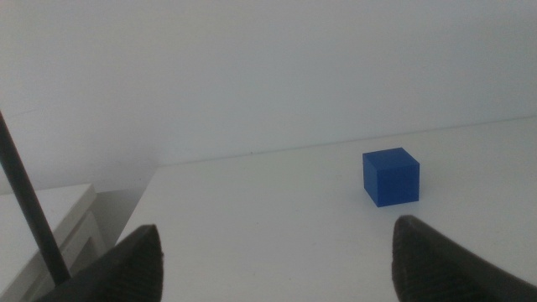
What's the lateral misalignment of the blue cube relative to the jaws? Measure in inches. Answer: Something like 5.2 inches right.
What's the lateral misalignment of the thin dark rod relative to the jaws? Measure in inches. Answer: Something like 9.7 inches left.
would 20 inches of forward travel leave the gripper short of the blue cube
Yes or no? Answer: no
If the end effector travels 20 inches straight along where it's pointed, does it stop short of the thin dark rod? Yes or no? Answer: no
